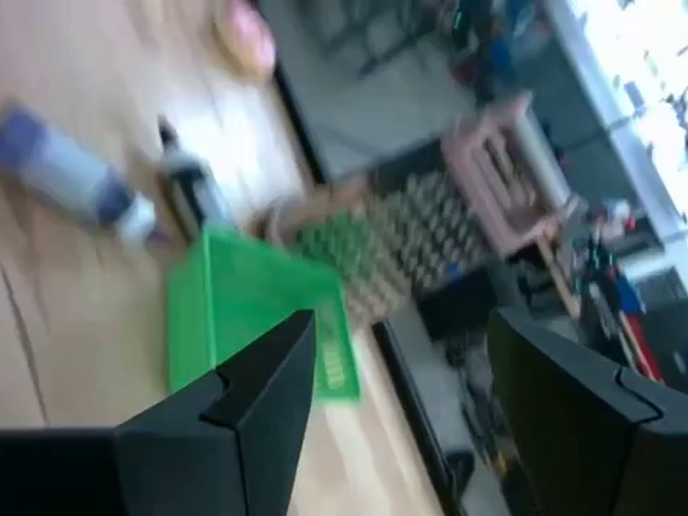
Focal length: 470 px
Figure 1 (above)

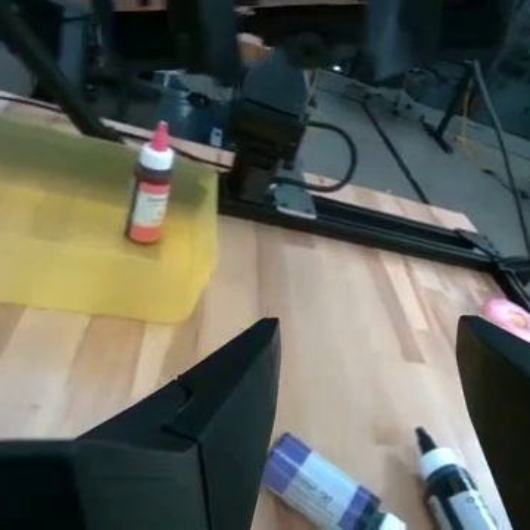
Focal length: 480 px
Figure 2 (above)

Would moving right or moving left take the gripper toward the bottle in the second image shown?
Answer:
right
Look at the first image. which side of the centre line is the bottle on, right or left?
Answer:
left
